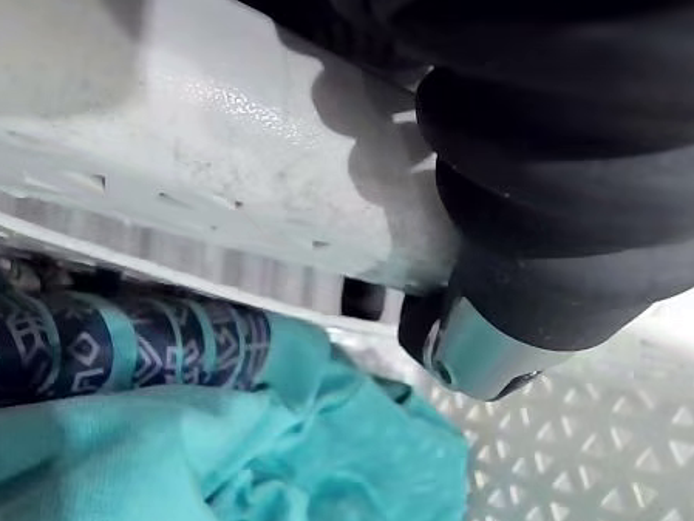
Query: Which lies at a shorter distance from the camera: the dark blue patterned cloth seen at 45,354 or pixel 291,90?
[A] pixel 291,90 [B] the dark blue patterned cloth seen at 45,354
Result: A
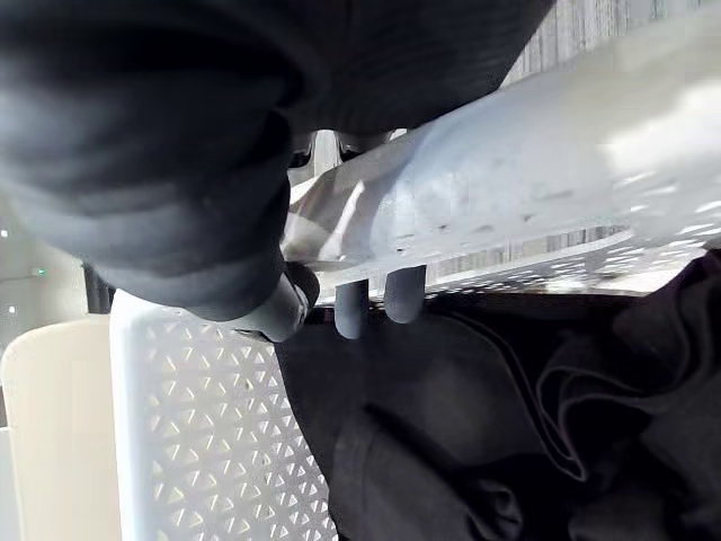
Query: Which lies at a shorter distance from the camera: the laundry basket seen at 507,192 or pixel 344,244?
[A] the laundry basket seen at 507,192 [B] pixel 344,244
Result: A
